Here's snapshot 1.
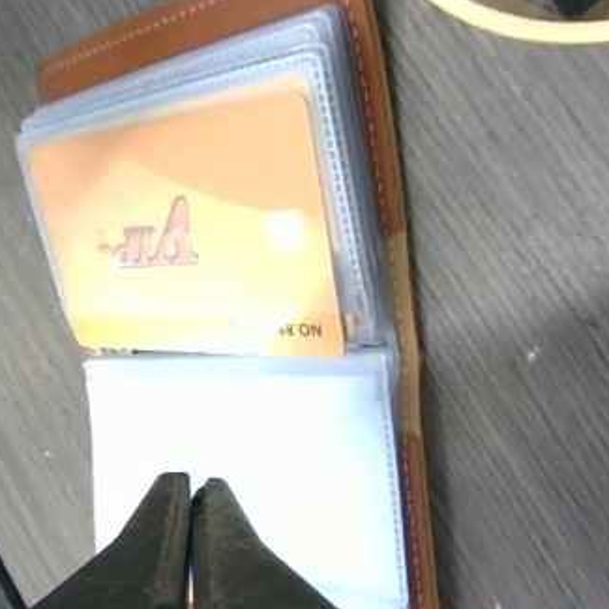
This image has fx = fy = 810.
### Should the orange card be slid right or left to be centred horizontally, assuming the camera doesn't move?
Right

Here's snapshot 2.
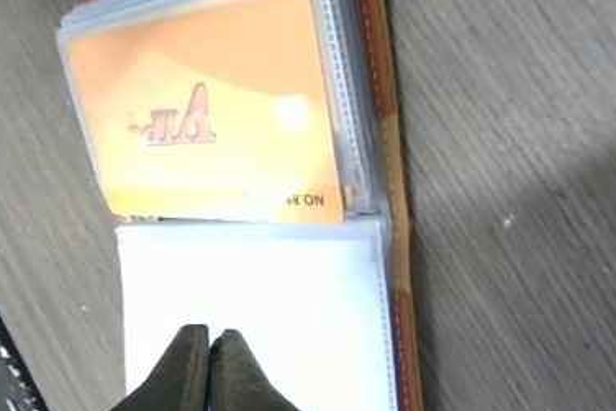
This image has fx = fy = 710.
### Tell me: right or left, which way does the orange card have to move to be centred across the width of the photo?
Right

